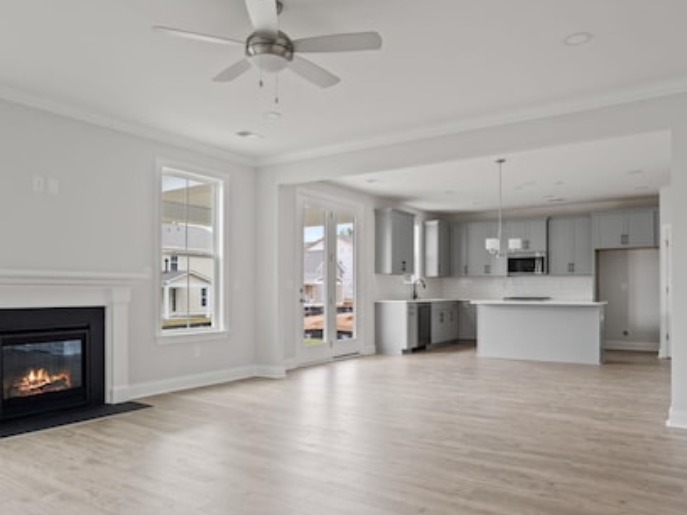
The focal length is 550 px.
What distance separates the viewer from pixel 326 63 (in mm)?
4007

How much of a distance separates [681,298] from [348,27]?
3.19 m

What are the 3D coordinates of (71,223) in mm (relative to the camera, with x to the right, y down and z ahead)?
(-2430, -295, 4909)

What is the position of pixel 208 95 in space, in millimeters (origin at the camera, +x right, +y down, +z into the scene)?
(-1120, -1335, 4616)

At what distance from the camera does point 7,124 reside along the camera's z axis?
14.7 ft

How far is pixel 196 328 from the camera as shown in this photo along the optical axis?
618 cm

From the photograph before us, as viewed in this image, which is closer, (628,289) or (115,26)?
(115,26)

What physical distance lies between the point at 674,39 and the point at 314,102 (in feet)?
8.69

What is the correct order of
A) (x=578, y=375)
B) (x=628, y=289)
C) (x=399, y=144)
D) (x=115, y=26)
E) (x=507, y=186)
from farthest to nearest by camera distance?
1. (x=628, y=289)
2. (x=507, y=186)
3. (x=578, y=375)
4. (x=399, y=144)
5. (x=115, y=26)

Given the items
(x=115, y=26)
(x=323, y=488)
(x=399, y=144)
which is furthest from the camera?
(x=399, y=144)

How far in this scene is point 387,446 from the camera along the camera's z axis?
371 cm

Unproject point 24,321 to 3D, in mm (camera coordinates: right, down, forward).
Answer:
(-2639, 536, 4497)

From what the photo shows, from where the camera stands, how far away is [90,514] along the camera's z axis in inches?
101

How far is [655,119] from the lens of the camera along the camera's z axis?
442cm

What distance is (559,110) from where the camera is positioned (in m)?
4.82

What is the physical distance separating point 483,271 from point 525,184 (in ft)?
10.3

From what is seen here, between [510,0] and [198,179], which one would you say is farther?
[198,179]

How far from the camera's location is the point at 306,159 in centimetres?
653

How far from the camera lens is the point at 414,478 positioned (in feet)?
10.1

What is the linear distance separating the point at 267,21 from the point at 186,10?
611 millimetres

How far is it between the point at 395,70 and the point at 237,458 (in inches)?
116

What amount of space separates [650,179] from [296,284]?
207 inches

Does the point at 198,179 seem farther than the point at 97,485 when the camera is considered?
Yes
